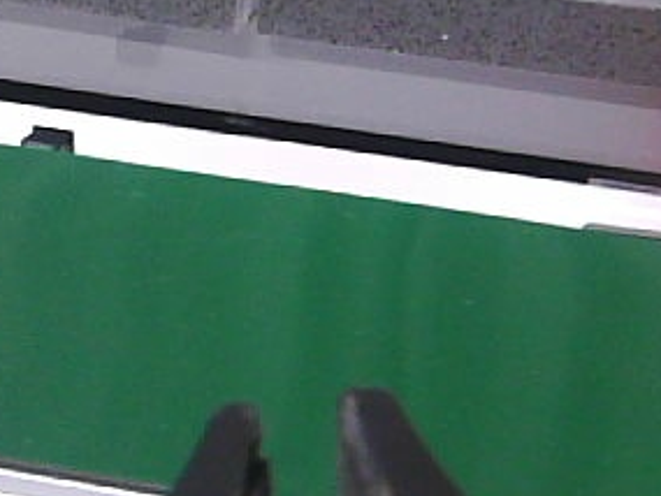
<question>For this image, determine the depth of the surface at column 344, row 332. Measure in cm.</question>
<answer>32.1 cm</answer>
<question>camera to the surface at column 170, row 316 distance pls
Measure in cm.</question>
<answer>32.0 cm</answer>
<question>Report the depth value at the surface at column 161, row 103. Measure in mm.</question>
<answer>587 mm</answer>
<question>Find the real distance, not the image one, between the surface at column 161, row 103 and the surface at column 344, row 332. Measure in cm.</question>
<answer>29.8 cm</answer>
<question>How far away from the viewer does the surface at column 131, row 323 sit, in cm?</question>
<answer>31.5 cm</answer>
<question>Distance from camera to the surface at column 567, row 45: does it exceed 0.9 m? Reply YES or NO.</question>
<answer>NO</answer>
